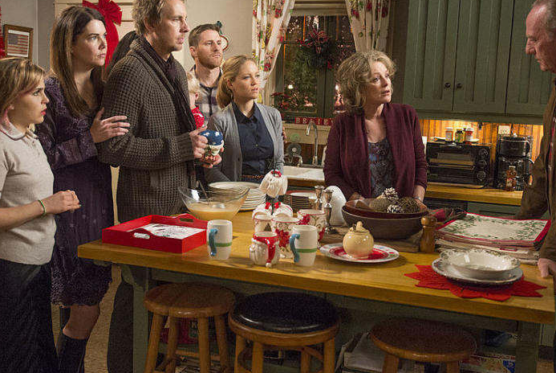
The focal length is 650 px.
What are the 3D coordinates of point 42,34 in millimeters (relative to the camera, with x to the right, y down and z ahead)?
(-2274, -1457, 6167)

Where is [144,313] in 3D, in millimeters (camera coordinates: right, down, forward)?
(-529, 502, 2512)

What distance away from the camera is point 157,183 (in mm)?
2790

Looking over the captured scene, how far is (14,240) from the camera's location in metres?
2.27

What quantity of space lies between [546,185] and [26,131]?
1981 millimetres

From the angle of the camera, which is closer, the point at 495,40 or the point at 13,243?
the point at 13,243

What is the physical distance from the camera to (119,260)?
7.61 feet

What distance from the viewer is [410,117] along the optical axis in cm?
346

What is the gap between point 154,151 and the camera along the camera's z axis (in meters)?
2.72

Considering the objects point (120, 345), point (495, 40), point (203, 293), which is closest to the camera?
point (203, 293)

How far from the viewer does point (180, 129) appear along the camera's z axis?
2.93 m

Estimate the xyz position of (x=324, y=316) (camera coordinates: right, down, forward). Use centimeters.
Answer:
(16, 43, 216)

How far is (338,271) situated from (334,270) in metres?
0.02

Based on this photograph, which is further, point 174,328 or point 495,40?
point 495,40

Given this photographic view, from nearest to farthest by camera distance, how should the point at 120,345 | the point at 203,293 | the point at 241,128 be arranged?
the point at 203,293 → the point at 120,345 → the point at 241,128

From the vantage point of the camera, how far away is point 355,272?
2144 mm

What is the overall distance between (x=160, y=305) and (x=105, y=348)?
1.67 m

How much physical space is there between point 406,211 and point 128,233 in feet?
3.51

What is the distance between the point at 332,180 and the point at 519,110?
1661 mm

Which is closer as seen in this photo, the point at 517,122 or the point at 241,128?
the point at 241,128

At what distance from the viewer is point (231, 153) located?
3560 mm

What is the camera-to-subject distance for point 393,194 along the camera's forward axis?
2.62 meters

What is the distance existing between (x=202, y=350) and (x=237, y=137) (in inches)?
61.1
